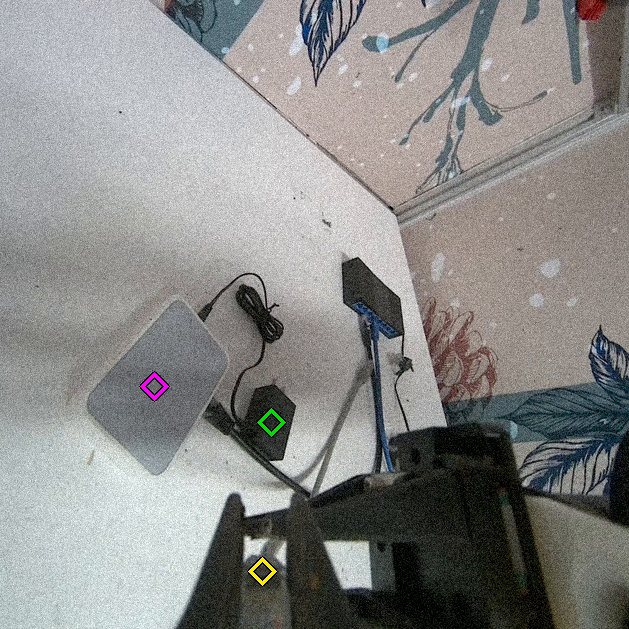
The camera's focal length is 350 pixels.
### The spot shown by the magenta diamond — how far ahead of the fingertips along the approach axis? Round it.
0.12 m

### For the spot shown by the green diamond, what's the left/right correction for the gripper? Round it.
0.01 m to the right

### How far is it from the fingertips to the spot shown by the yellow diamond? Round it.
0.02 m

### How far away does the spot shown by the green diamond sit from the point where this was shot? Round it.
0.30 m

